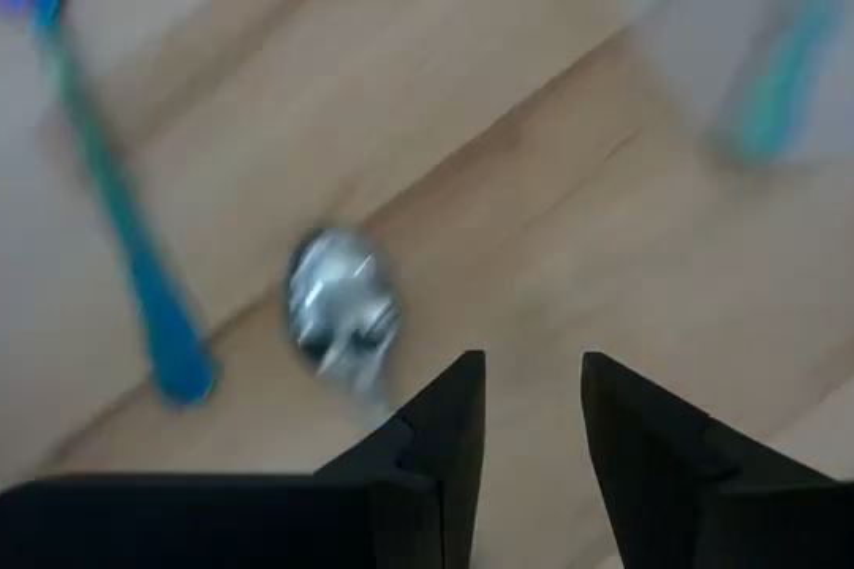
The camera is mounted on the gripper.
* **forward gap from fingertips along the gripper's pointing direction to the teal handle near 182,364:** 5.2 cm
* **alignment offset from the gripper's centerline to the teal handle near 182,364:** left: 11.3 cm, down: 2.5 cm
